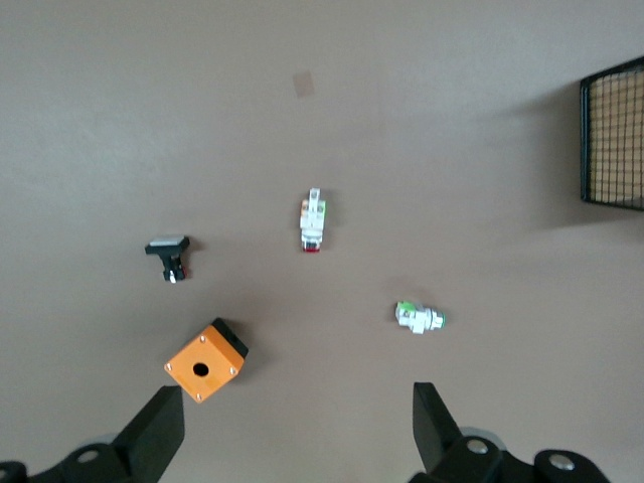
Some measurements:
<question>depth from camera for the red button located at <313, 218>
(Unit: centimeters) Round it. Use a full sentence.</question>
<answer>Looking through the camera, the red button located at <313, 218> is about 50 cm away.</answer>
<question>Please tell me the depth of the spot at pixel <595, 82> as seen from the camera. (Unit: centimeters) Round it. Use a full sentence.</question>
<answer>The spot at pixel <595, 82> has a depth from the camera of 47 cm.</answer>
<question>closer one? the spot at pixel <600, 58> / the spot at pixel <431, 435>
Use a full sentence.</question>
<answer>Of the spot at pixel <600, 58> and the spot at pixel <431, 435>, the lower depth value goes to the spot at pixel <431, 435>.</answer>
